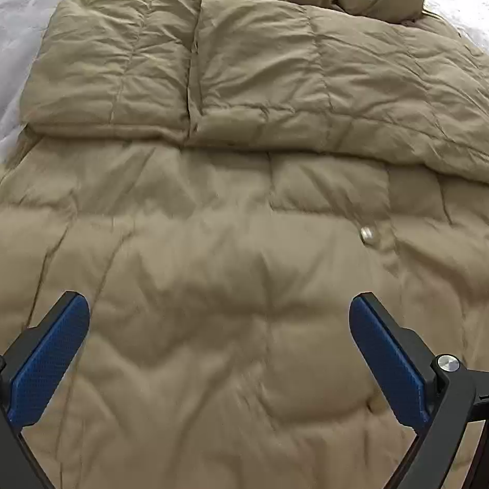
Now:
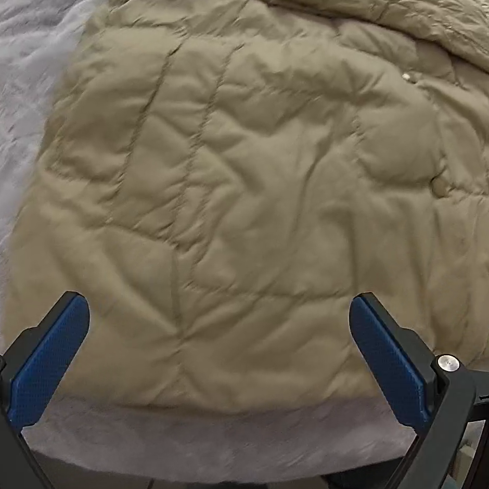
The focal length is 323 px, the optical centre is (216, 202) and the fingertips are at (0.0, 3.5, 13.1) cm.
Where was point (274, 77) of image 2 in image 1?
[158, 296]
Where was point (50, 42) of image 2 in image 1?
out of view
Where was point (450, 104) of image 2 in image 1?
[427, 264]
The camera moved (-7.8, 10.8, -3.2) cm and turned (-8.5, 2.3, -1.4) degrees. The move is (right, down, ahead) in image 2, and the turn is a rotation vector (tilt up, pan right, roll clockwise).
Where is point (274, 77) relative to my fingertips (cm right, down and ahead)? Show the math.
Same point in image 1: (158, 296)
Lens distortion: small
Corrected for the turn = (158, 296) rotated by (8.5, -2.3, 1.4) degrees = (145, 245)
Disparity in y = 245 - 77 = 168 px
Pixels from centre = 245 - 202 = 43 px
Depth = (focal length × move down - pixels from centre × move ahead) / disparity = (323 × 10.8 - 43 × (-3.2)) / 168 = (3488.4 - (-137.6)) / 168 = 3626 / 168 = 21.6 cm
Right of the camera ≈ 4.1 cm
Down from the camera ≈ -8.9 cm
From the fingertips = (right, down, depth) - fingertips = (4.1, -8.9, 21.6) - (0.0, 3.5, 13.1) = (4.1, -12.4, 8.5) cm
Is that point where the fingertips would close? no
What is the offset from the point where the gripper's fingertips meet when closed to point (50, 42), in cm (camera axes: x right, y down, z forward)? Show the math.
Same point in image 1: out of view, so can't triangulate
Depth by eye ≈ 23.6 cm
Right of the camera ≈ -14.9 cm
Down from the camera ≈ -14.3 cm
From the fingertips = (right, down, depth) - fingertips = (-14.9, -14.3, 23.6) - (0.0, 3.5, 13.1) = (-14.9, -17.8, 10.5) cm
Is that point where the fingertips would close? no
